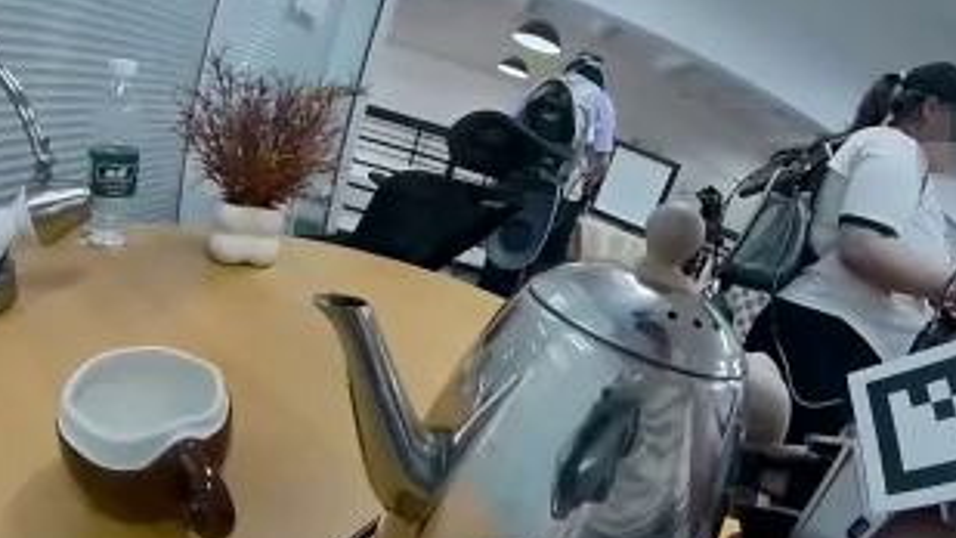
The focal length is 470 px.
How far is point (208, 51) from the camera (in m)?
0.94
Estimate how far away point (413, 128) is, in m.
3.53
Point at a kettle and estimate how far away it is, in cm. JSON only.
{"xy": [589, 425], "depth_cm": 14.4}
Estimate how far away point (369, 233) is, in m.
0.97
